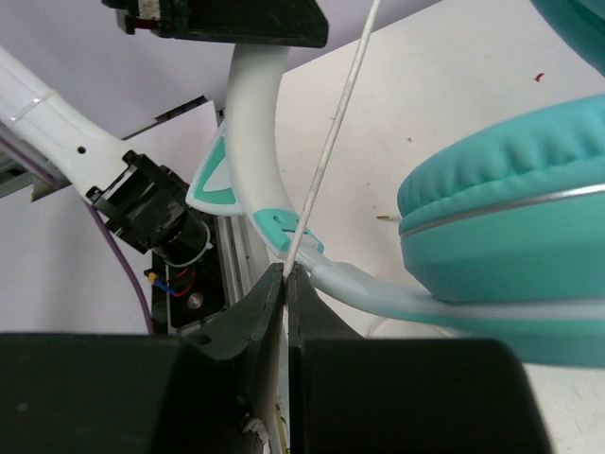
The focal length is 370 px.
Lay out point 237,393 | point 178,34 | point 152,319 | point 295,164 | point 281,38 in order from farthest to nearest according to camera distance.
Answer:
point 295,164
point 152,319
point 281,38
point 178,34
point 237,393

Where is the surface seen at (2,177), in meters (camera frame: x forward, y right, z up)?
(0.744, -0.611, 0.112)

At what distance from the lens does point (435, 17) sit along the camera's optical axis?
56.6cm

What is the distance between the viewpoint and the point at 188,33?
0.472ft

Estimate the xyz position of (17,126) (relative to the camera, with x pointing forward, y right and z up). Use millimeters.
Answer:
(307, -240, 89)

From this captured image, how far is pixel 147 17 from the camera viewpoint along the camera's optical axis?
128 mm

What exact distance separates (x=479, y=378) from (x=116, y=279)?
535 mm

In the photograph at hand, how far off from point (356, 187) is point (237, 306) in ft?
1.18

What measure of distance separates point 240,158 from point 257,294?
0.09 m

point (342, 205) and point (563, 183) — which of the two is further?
point (342, 205)

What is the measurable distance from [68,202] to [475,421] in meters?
0.73

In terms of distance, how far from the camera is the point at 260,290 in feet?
0.36

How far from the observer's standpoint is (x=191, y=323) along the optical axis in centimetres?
40.9

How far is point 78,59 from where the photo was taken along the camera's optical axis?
55.3cm

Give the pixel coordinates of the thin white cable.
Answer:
[331,142]

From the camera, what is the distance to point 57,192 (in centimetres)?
65.3

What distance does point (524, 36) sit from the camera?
484mm

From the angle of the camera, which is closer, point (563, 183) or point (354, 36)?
point (563, 183)
